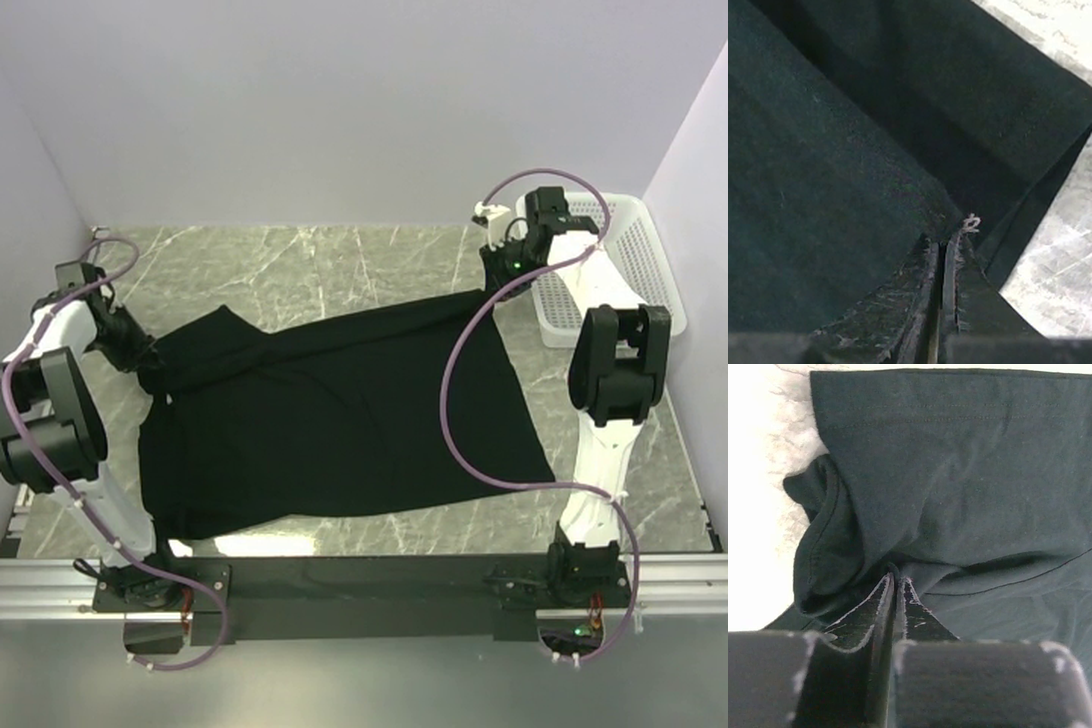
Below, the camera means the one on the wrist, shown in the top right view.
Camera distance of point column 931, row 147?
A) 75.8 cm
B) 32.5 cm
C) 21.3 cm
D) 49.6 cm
C
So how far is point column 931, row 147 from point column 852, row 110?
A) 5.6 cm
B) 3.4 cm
B
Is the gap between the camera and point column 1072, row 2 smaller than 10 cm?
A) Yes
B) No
B
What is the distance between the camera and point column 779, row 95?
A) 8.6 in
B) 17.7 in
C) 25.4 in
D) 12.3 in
A
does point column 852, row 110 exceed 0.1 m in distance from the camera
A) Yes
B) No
A
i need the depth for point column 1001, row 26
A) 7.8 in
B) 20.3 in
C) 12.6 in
A
